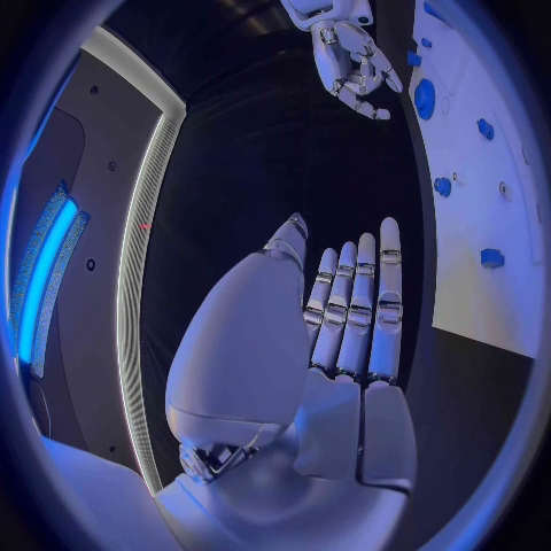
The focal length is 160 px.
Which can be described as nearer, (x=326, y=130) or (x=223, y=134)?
(x=326, y=130)

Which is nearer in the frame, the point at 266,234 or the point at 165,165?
the point at 266,234

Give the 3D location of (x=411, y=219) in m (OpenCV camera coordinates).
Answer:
(0.513, -0.173, 0.451)

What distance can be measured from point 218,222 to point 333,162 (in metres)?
0.592

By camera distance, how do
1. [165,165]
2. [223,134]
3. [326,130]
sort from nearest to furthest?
[326,130]
[223,134]
[165,165]

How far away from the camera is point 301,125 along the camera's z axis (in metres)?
0.633

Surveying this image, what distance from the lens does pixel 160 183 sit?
1.013 metres

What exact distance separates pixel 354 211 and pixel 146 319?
150.4 centimetres

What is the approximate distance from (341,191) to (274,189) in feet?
0.936

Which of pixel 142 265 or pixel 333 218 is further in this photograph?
pixel 142 265

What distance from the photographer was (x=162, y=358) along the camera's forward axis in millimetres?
898

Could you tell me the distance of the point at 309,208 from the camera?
597 millimetres

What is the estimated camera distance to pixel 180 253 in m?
0.854

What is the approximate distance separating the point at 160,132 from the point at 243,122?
89.4cm

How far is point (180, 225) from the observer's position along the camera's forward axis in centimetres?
87.2

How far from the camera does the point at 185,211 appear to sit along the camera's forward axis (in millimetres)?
866

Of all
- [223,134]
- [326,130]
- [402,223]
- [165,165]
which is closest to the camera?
[402,223]

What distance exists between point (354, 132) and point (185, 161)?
1105mm

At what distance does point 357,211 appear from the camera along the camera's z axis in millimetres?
527

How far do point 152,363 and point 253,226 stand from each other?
3.933ft

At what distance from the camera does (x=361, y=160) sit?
529 millimetres

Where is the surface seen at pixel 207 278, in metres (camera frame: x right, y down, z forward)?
(-0.361, 0.009, 0.764)

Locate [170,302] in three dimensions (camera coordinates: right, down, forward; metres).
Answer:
(-0.691, 0.136, 0.873)
